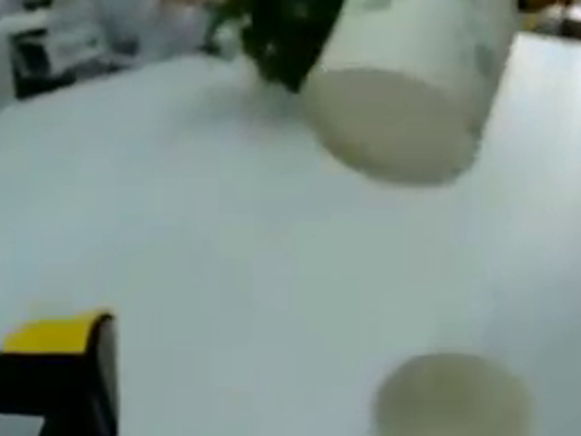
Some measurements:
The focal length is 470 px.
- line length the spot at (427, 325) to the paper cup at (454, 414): 19.3 cm
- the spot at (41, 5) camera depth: 398.9 cm
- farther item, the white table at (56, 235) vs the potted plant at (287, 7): The potted plant
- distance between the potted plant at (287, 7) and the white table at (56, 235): 48.9 cm
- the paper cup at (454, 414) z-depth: 19.7 cm
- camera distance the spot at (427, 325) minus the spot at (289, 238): -12.7 cm
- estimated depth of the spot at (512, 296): 40.2 cm
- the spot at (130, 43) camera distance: 172.3 cm
